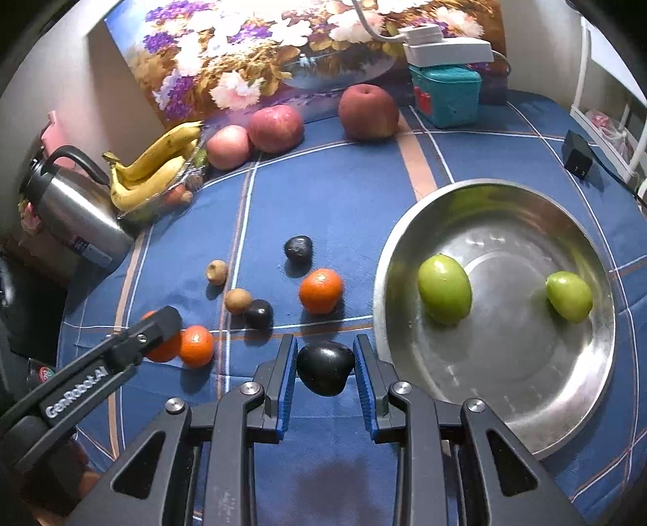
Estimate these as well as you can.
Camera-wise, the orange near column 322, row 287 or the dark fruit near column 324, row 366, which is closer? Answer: the dark fruit
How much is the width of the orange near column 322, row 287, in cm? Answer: 3.1 cm
